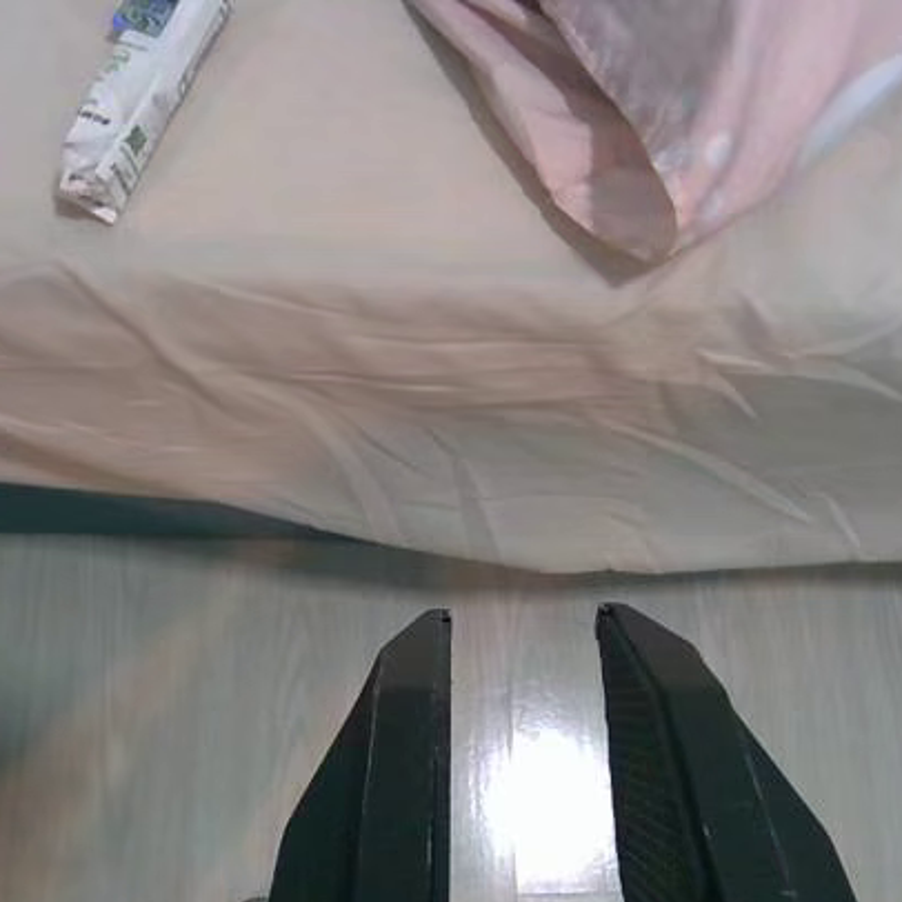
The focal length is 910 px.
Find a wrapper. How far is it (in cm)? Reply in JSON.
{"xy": [143, 101], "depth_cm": 39.1}
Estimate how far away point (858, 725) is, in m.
0.75
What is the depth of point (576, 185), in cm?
40.3
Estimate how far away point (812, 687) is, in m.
0.75
